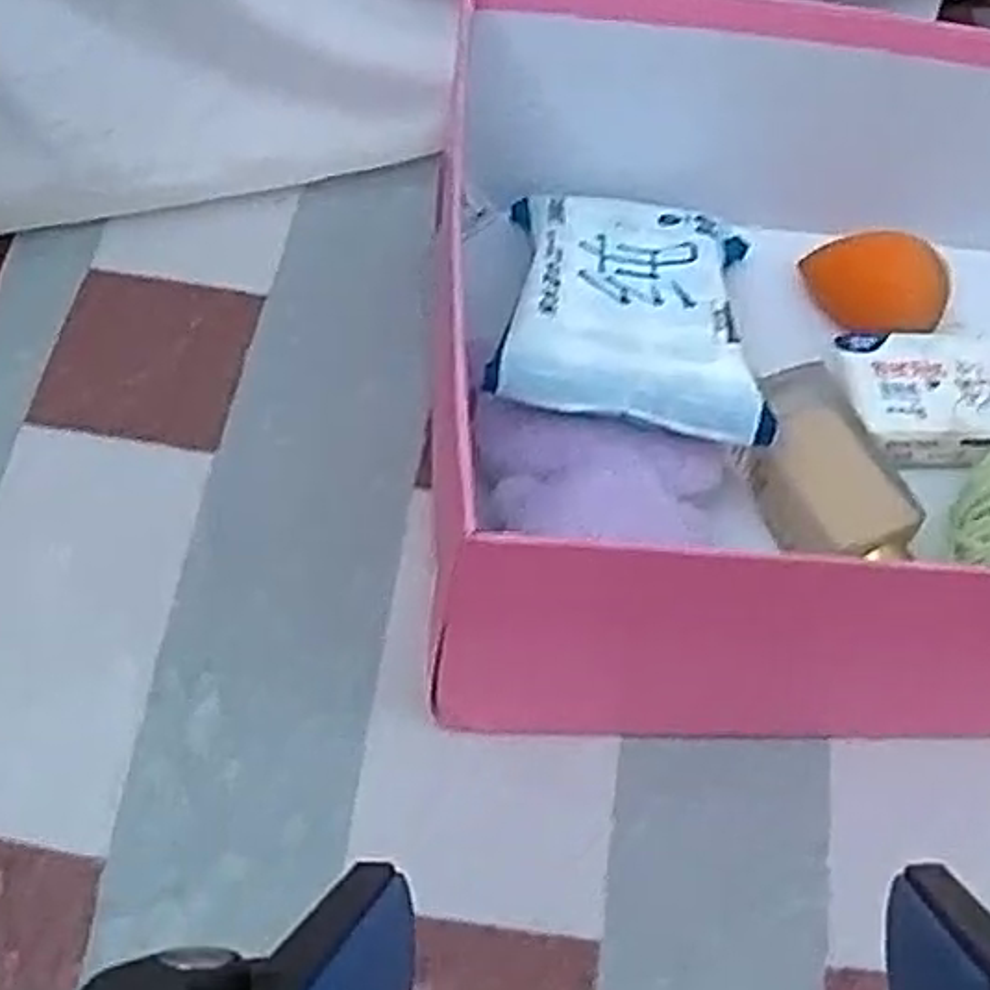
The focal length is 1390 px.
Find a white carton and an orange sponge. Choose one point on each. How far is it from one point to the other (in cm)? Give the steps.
White carton: pixel (948, 395), depth ≈ 46.0 cm
Orange sponge: pixel (879, 280), depth ≈ 47.0 cm
Difference in the image plane ≈ 4.7 cm
Depth difference = 47.0 - 46.0 = 1.0 cm
Distance = √(difference in the image plane² + depth difference²) = √(4.7² + 1.0²) = 4.8 cm
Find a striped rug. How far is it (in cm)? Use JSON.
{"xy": [182, 580], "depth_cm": 40.0}
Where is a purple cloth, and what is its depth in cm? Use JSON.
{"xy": [598, 495], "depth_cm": 39.9}
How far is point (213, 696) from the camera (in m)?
0.38
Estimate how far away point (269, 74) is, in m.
0.45
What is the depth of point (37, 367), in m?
0.43
